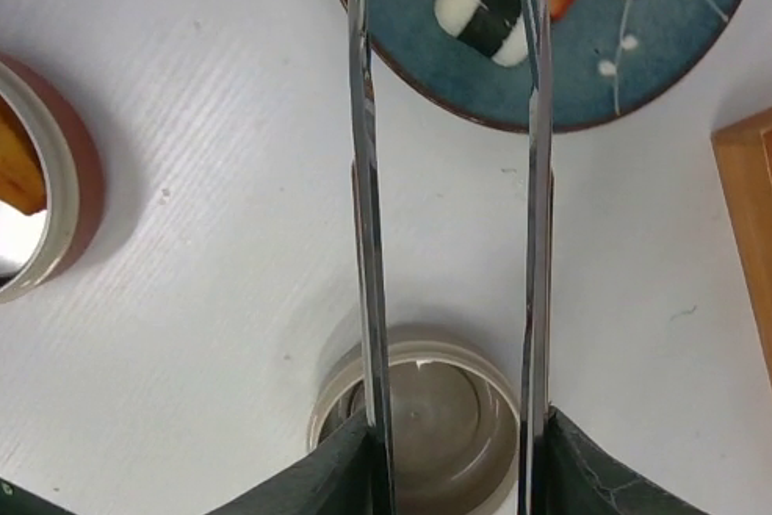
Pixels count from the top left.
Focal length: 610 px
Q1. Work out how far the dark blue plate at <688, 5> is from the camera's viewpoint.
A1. 29.8 cm

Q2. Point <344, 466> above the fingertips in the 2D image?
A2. no

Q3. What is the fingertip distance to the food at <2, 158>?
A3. 23.8 cm

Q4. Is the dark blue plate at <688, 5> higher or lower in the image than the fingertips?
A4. higher

